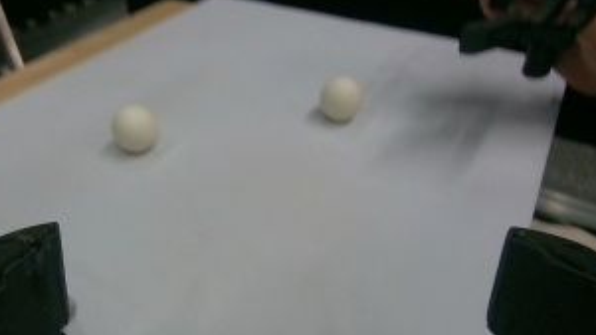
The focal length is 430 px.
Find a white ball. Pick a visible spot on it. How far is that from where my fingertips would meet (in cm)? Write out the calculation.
Where the fingertips would meet: pixel (274, 252), depth ≈ 11.4 cm
White ball: pixel (133, 121), depth ≈ 36.6 cm
Forward = object depth - fingertip depth = 36.6 - 11.4 = 25.2 cm
Right of the fingertips ≈ -9.8 cm
Down from the fingertips ≈ -9.5 cm
Total distance = √(forward² + right² + down²) = √(25.2² + (-9.8)² + (-9.5)²) = 28.7 cm
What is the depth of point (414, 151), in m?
0.383
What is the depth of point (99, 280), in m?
0.288
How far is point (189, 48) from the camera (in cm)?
54.8
